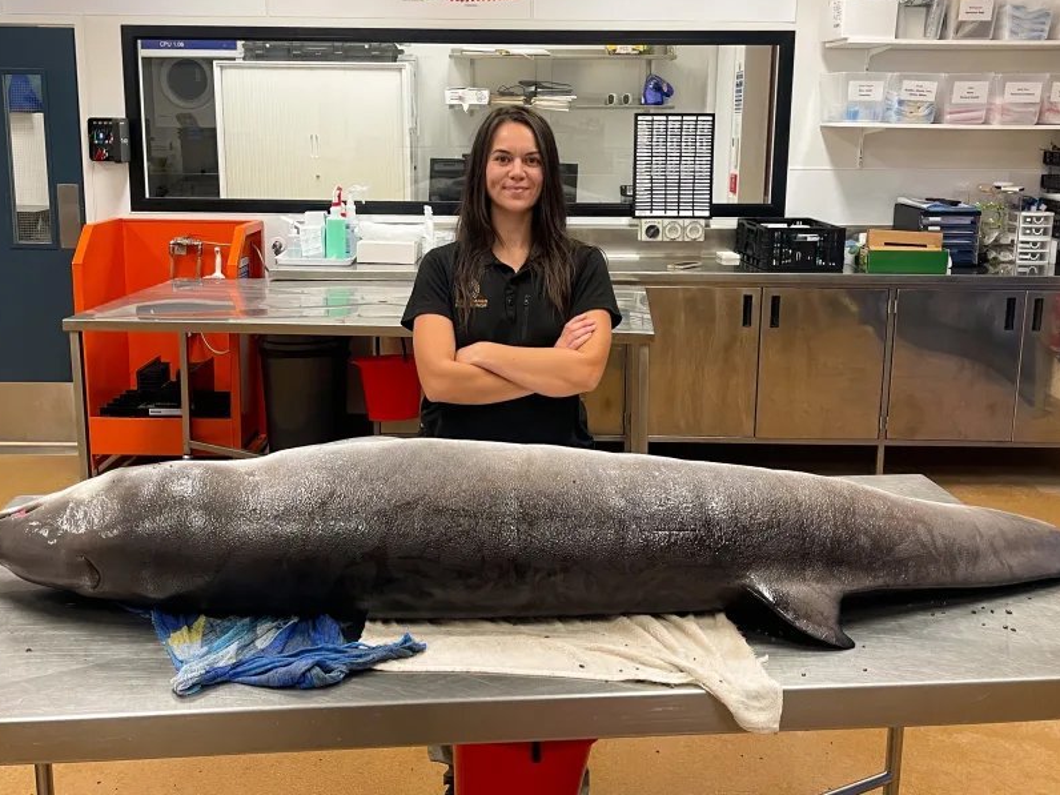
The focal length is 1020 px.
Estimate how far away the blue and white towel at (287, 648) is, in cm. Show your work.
Opposite edges: (161, 645), (424, 650)
Physical span ≈ 36.4 cm
Span in pixels = √((424 - 161)² + (650 - 645)²) = 263 px
Distance = focal length · physical span / span in pixels = 1020 · 36.4 / 263 = 141.2 cm
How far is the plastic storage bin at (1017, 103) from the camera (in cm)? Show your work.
Opposite edges: (991, 100), (1043, 100)
Physical span ≈ 23.4 cm
Span in pixels = 1043 - 991 = 52 px
Distance = focal length · physical span / span in pixels = 1020 · 23.4 / 52 = 459.0 cm
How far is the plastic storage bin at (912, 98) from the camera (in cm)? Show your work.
Opposite edges: (886, 99), (938, 99)
Physical span ≈ 23.5 cm
Span in pixels = 938 - 886 = 52 px
Distance = focal length · physical span / span in pixels = 1020 · 23.5 / 52 = 461.0 cm
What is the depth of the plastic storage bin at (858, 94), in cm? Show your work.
Opposite edges: (820, 97), (886, 97)
Physical span ≈ 30.2 cm
Span in pixels = 886 - 820 = 66 px
Distance = focal length · physical span / span in pixels = 1020 · 30.2 / 66 = 466.7 cm
